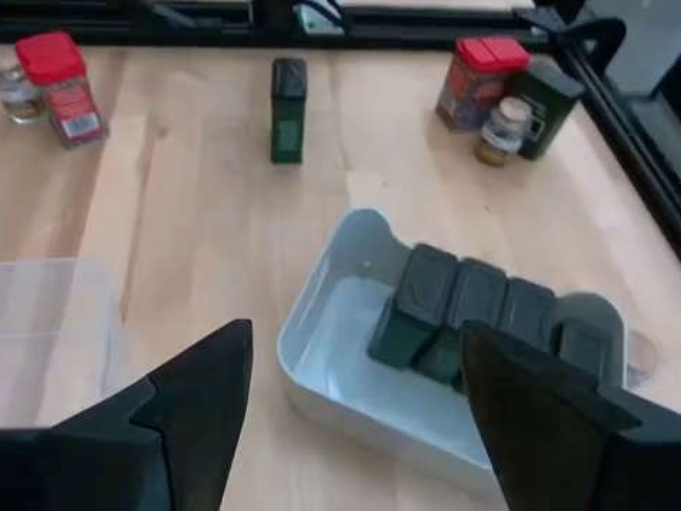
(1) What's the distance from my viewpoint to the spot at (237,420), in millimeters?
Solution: 91 mm
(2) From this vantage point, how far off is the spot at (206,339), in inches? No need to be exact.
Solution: 4 in
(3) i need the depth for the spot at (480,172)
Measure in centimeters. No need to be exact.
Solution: 48 cm
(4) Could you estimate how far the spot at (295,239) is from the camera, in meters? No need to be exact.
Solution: 0.40 m
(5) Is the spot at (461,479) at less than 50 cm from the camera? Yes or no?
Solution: yes
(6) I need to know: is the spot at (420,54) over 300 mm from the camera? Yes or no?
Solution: yes
